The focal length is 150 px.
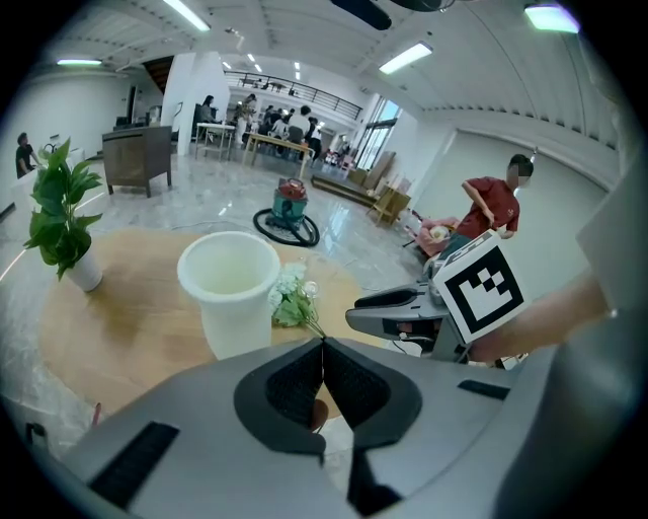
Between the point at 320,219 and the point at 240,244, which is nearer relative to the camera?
the point at 240,244

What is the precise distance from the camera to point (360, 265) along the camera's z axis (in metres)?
1.492

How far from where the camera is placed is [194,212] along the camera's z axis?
3.882 ft

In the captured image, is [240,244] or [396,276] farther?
[396,276]

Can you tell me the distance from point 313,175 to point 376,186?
179.9 cm

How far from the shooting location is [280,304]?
0.281 metres

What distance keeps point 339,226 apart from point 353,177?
11.496 feet

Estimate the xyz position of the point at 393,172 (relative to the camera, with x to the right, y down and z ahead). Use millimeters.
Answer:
(1886, -2328, 3506)

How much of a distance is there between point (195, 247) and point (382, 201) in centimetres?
313.8

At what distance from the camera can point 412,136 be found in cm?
289.3

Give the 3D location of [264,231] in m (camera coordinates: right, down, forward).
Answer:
(-0.503, -0.257, 1.286)

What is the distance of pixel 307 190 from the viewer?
2.824 meters

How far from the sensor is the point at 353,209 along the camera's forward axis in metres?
2.895

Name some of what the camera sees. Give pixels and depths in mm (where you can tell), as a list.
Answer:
- white pot [87, 273]
- tall white ribbed vase [232, 288]
- thin green stem [295, 301]: 298 mm

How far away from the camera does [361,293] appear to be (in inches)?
19.65

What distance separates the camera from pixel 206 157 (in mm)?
2657

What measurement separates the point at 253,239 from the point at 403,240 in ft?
9.773
